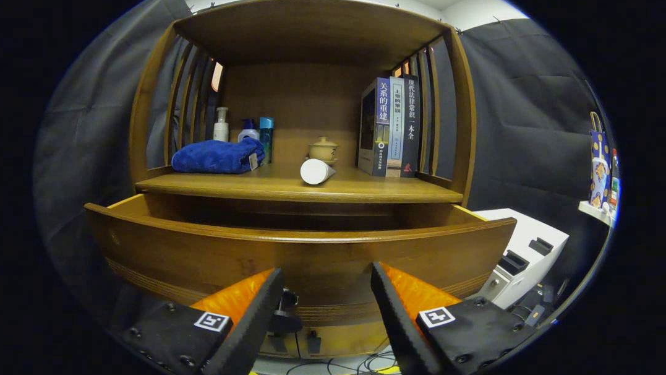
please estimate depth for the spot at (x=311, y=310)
150 millimetres

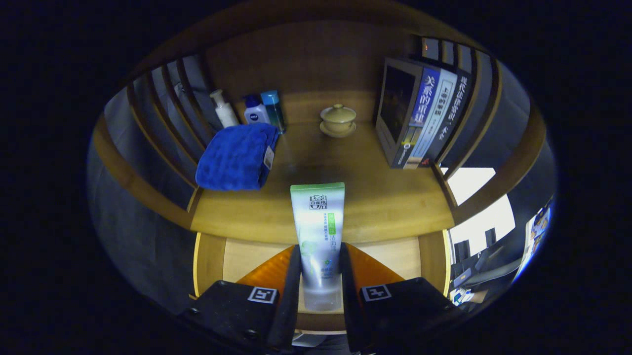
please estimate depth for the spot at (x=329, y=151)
370 millimetres

